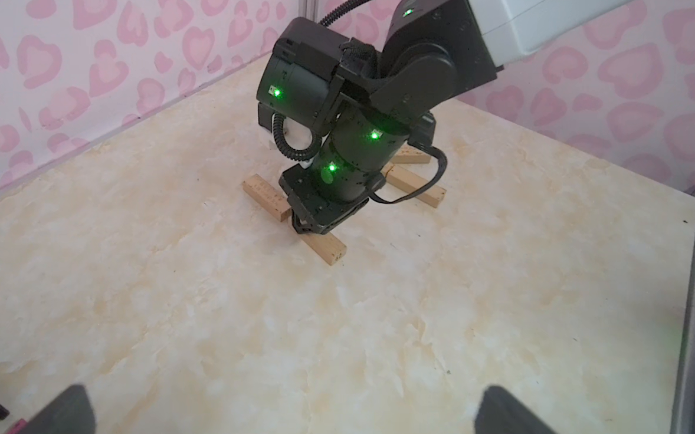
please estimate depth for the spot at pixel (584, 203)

about 59.1cm

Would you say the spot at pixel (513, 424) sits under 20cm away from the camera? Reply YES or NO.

YES

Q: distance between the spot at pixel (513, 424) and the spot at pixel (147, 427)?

about 34.0cm

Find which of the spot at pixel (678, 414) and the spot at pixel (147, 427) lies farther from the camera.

the spot at pixel (678, 414)

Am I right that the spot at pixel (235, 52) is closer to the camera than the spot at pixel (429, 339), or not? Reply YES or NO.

NO

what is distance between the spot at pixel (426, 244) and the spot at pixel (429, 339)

about 11.7cm

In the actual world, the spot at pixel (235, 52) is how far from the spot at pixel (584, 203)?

about 62.4cm

